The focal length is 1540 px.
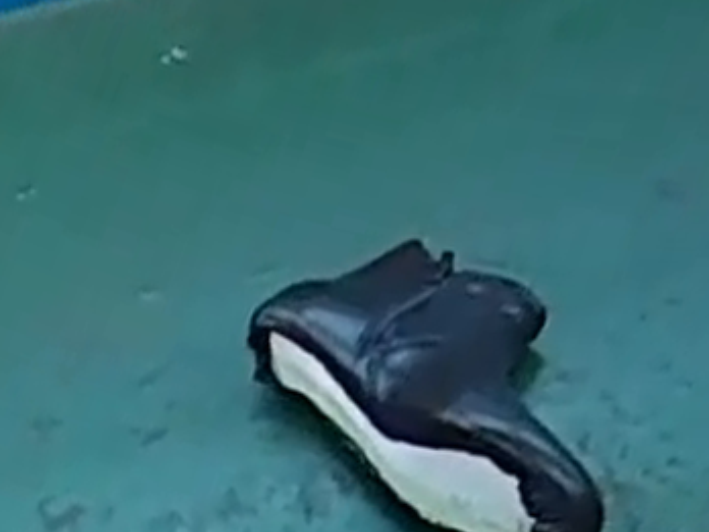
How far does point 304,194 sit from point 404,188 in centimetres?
9.1

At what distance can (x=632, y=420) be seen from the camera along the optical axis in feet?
2.78

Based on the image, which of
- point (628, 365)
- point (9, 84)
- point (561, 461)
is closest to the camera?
point (561, 461)

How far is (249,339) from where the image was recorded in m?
0.87

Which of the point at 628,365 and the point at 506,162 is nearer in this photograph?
the point at 628,365

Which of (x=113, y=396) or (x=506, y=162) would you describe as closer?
(x=113, y=396)

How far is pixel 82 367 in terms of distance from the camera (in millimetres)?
919

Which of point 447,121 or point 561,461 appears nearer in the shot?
point 561,461

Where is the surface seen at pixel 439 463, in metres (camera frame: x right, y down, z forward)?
(0.042, 0.098, 0.770)

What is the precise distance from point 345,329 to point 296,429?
69 millimetres

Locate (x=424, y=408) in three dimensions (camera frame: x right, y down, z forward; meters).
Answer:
(0.036, 0.073, 0.790)

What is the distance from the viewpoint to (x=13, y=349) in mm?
944

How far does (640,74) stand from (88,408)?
0.67 metres

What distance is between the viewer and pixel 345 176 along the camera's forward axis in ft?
4.57

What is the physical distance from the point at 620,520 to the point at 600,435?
2.18 inches

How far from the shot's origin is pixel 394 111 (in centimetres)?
137.3

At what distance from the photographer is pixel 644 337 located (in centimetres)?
89.1

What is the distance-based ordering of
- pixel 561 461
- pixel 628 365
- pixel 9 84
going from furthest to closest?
pixel 9 84 → pixel 628 365 → pixel 561 461

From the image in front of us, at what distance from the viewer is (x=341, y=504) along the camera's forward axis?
2.697ft

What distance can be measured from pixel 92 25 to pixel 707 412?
0.64 m

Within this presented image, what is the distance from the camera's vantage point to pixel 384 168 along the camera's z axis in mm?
1398

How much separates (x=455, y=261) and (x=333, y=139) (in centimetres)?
50.1

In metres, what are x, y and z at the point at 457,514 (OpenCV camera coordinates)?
(0.052, 0.125, 0.777)
